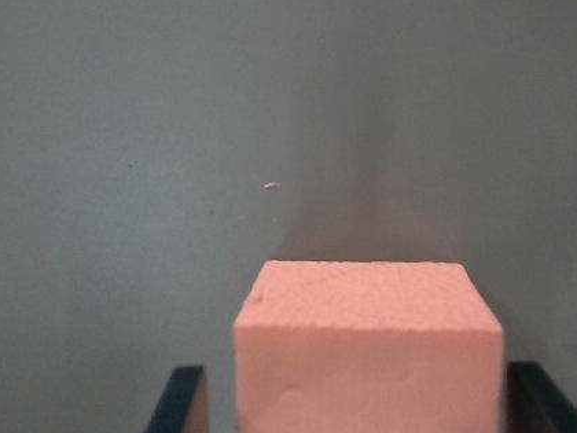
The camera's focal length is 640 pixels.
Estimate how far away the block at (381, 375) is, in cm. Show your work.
True size ≈ 5.6 cm
Opposite edges: (236, 375), (502, 375)
Size in pixels = 502 - 236 = 266 px
Depth = focal length × true size / size in pixels = 640 × 5.6 / 266 = 13.5 cm
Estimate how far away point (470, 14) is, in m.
0.19
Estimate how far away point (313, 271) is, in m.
0.18
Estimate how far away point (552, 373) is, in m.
0.19
